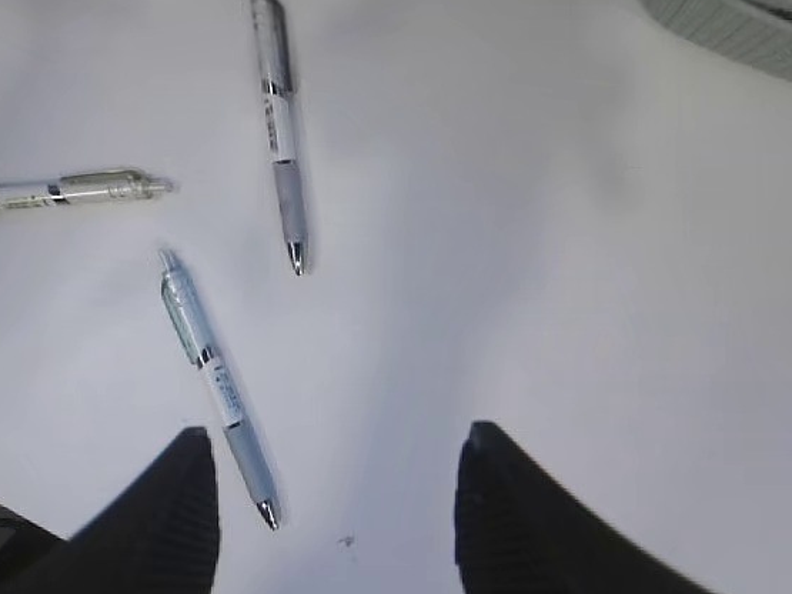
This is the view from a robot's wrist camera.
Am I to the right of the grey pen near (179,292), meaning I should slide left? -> Yes.
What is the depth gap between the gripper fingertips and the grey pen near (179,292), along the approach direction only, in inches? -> 8.7 inches.
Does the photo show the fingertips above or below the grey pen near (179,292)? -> Below.
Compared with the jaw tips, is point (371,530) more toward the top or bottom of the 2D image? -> Bottom.
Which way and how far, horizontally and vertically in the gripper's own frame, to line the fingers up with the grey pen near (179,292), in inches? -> 2.8 inches left / 2.7 inches down.
